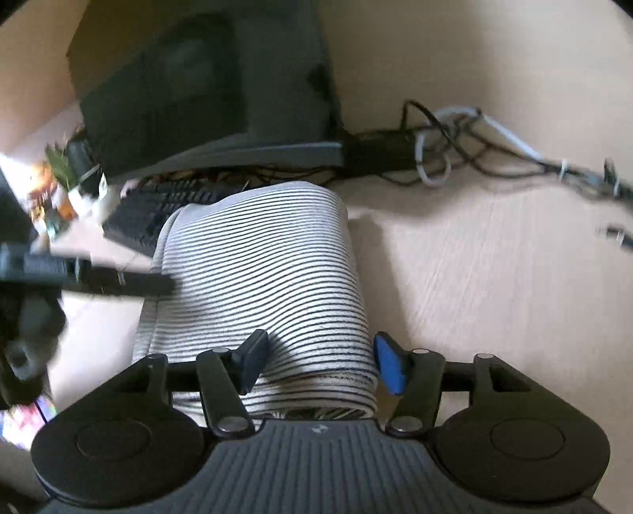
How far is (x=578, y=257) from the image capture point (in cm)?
17.7

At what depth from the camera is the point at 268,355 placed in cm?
12.7

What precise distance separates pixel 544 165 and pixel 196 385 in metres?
0.350

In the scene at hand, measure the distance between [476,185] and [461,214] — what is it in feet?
0.200

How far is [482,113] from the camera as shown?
0.267 metres

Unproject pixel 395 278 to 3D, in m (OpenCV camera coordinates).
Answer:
(0.055, 0.008, 0.222)

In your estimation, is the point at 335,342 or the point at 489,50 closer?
the point at 335,342

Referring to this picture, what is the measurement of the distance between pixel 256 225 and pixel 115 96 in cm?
40.4

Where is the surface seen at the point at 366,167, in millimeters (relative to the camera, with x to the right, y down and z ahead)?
(52, -122, 342)

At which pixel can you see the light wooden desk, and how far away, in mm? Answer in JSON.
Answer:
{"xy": [494, 285], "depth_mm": 189}

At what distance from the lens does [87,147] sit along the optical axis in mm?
771

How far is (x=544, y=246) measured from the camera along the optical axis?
0.649 ft

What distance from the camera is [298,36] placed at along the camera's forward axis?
0.149m

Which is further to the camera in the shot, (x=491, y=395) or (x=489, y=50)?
(x=489, y=50)

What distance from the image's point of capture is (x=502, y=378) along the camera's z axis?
0.072 meters

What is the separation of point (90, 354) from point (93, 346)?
0.013 metres

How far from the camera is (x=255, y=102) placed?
0.203m

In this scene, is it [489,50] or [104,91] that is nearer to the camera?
[489,50]
